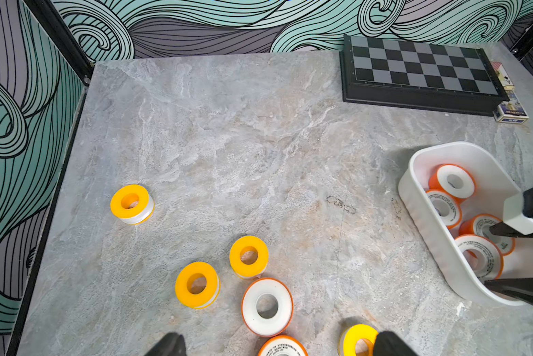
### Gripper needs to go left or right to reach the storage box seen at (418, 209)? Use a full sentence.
Measured against the claw, the storage box seen at (418, 209) lies right.

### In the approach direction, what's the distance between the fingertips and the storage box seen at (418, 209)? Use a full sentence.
The axial distance from the jaws to the storage box seen at (418, 209) is 0.280 metres.

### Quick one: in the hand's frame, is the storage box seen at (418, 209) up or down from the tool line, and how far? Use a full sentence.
For the arm to point straight at the storage box seen at (418, 209), its up/down shift in the gripper's frame is 0.087 metres down.

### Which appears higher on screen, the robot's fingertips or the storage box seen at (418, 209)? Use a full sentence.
In the picture, the storage box seen at (418, 209) appears higher than the robot's fingertips.

